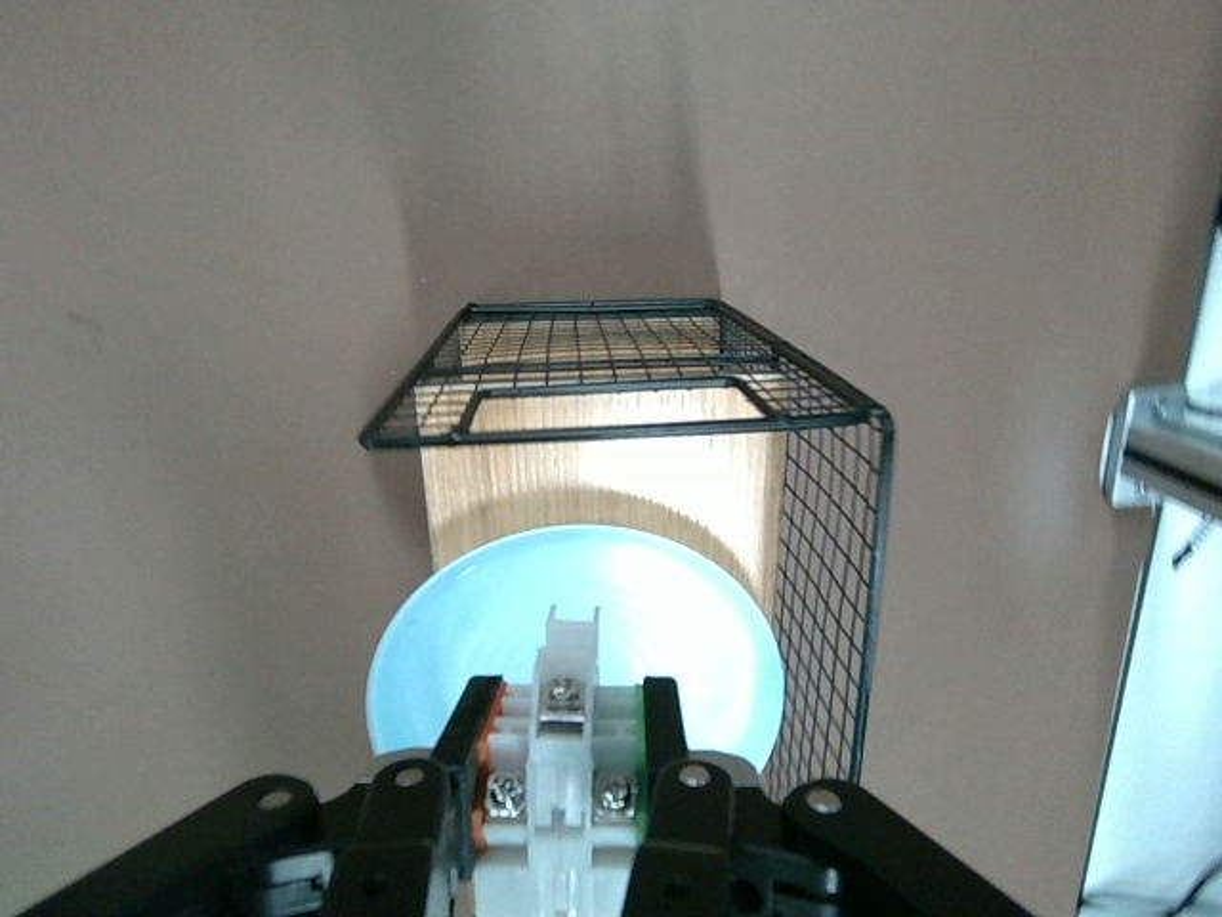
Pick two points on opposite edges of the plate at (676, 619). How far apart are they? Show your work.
True size ≈ 17.0 cm
Opposite edges: (384, 635), (777, 651)
Apparent size = √((777 − 384)² + (651 − 635)²) = 393 px
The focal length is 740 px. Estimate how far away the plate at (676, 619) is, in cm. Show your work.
Depth = focal length × true size ÷ apparent size = 740 × 17.0 ÷ 393 = 32.0 cm
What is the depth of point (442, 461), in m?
0.307
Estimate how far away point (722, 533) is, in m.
0.329
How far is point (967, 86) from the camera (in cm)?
42.1
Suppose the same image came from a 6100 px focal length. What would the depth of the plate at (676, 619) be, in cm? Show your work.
Depth = focal length × true size ÷ apparent size = 6100 × 17.0 ÷ 393 = 263.9 cm
